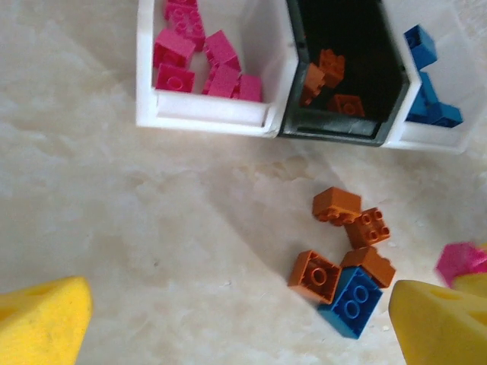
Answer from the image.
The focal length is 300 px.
**Question:** How wide does the hand have to open to take the blue lego at 358,294? Reply in plain English.
**Answer:** I'd say 3.5 centimetres.

**Question:** How long would the blue lego at 358,294 be if I held it up to a ruler? Reply in plain English.
**Answer:** That's around 5.1 centimetres.

**Question:** For the blue lego at 358,294 and the black container at 351,26, which is farther from the camera? Reply in plain English.
**Answer:** The more distant is the black container.

**Question:** Can you estimate how far the orange brick at 366,258 is from the blue lego at 358,294? Reply in plain English.
**Answer:** My estimate is 3.2 centimetres.

